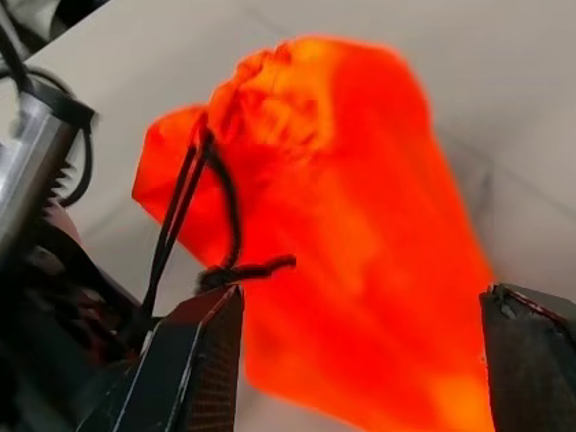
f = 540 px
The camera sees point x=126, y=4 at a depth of 60cm.
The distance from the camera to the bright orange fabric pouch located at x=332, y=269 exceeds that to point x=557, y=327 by 10cm.
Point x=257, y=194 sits 17cm from the camera.
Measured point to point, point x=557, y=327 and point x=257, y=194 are 11cm apart.
